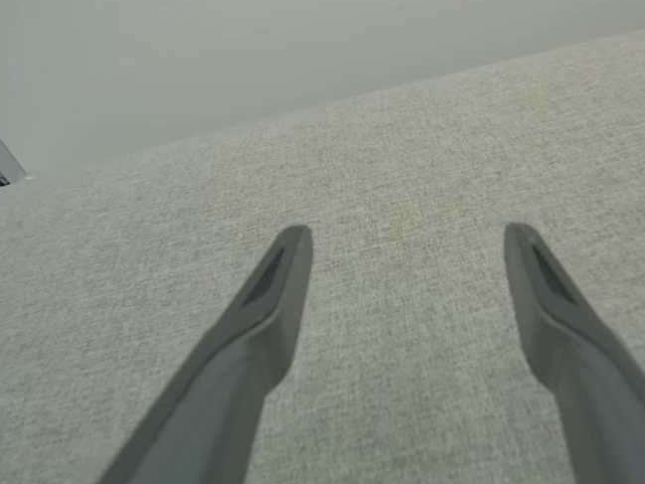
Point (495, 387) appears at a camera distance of 11.6 cm.
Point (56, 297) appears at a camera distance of 19.8 cm.
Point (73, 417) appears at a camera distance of 15.0 cm.
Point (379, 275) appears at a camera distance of 15.5 cm.
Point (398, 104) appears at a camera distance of 26.2 cm.
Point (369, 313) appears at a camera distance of 14.5 cm.
